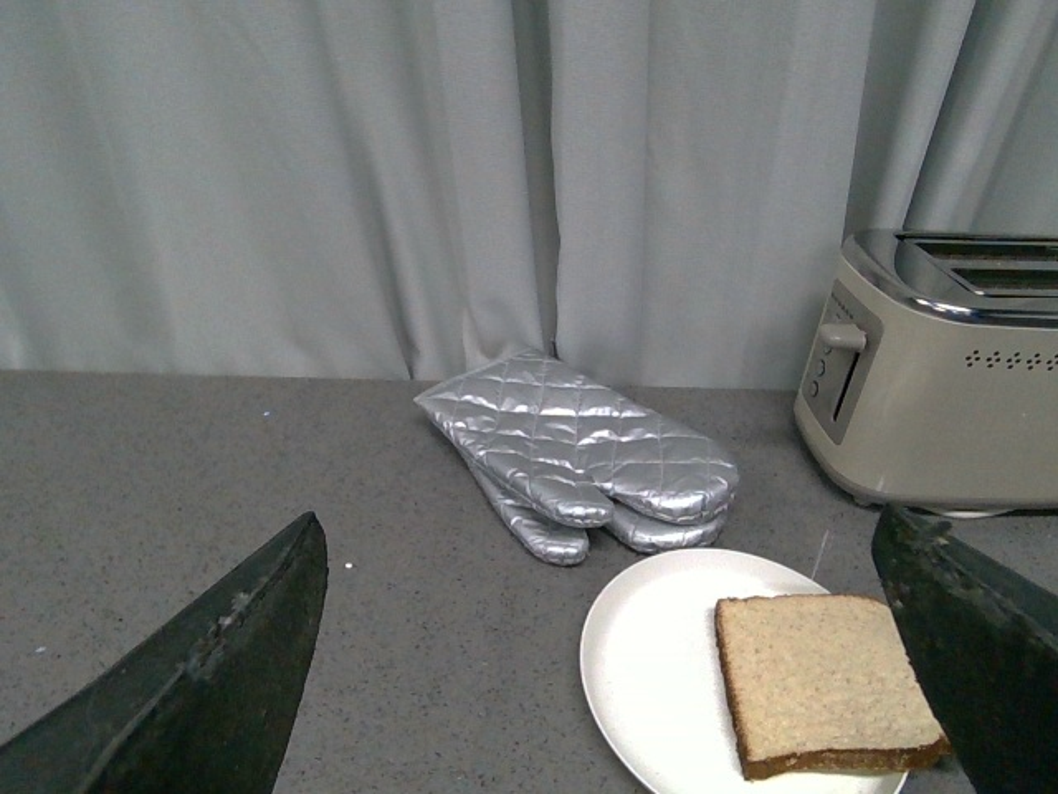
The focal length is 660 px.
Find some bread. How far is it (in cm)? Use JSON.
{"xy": [824, 695], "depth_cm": 36.9}
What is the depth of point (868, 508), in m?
0.54
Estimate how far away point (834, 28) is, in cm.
49.5
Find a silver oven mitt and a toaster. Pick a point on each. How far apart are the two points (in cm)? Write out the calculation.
Silver oven mitt: pixel (552, 445), depth: about 54.2 cm
Toaster: pixel (928, 397), depth: about 46.1 cm
Offset across the image: about 26.4 cm
Depth offset = 54.2 - 46.1 = 8.1 cm
Total distance = sqrt(offset across the image^2 + depth offset^2) = sqrt(26.4^2 + 8.1^2) = 27.6 cm
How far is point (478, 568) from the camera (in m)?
0.47
